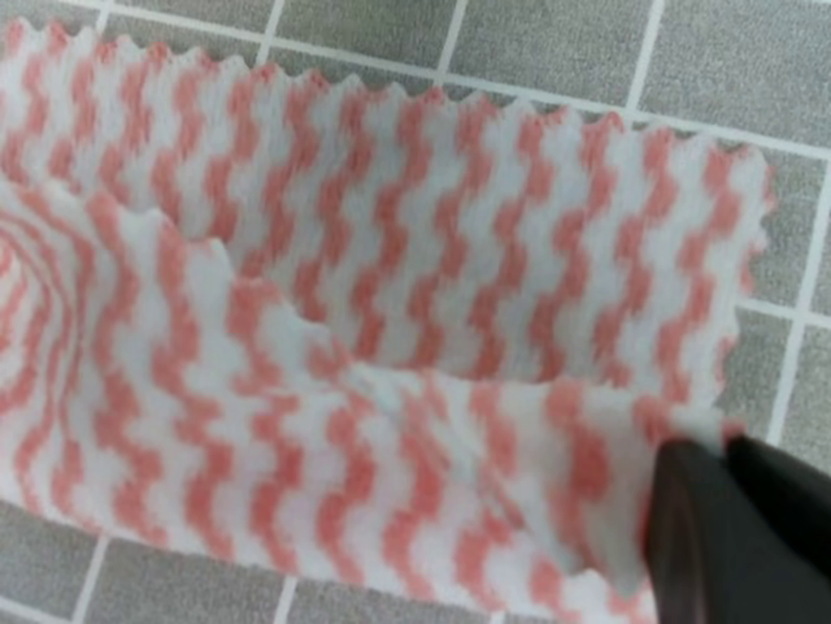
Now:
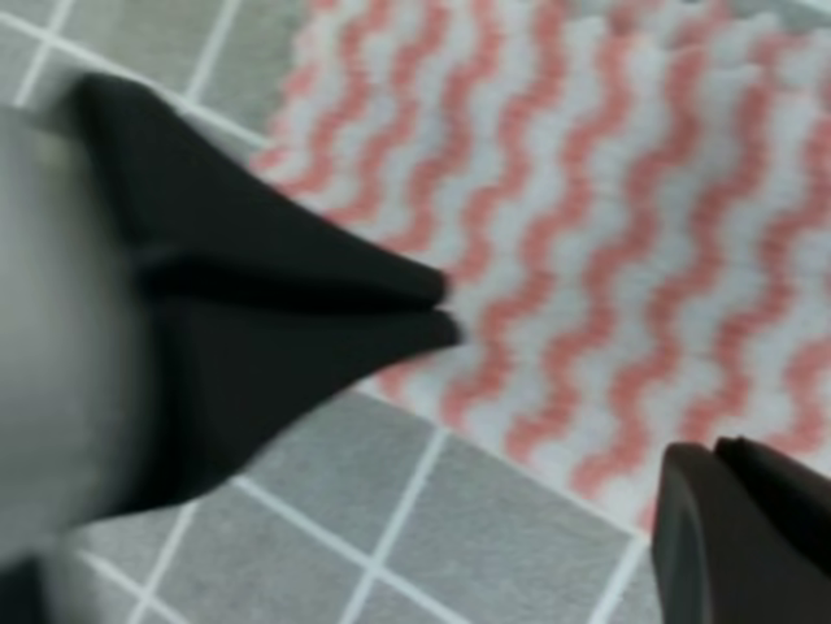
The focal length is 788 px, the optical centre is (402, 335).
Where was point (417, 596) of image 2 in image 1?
out of view
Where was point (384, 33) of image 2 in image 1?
[34, 138]
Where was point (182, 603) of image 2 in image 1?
out of view
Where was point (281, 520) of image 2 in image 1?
out of view
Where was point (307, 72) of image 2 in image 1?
out of view
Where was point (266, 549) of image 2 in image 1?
out of view
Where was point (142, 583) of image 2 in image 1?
out of view
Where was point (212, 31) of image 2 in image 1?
out of view
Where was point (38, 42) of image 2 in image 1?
out of view
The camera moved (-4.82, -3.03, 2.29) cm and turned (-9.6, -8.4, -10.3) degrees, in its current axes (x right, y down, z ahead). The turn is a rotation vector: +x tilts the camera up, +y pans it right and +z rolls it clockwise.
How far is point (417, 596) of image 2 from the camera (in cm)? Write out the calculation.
Same point in image 1: out of view, so can't triangulate
Depth by eye ≈ 18.1 cm
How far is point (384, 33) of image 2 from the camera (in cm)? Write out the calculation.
Same point in image 1: (34, 138)
Lens distortion: small
With the camera's turn undone = (34, 138) rotated by (9.6, 8.4, 10.3) degrees = (200, -49)
Shift in x = 200 − 384 = -184 px
Pixels from centre = 200 − 402 = -202 px
Depth = (focal length × move right − pixels from centre × move ahead) / shift = (788 × (-4.82) − (-202) × 2.29) / (-184) = (-3798.16 − (-462.58)) / (-184) = -3335.58 / (-184) = 18.1 cm
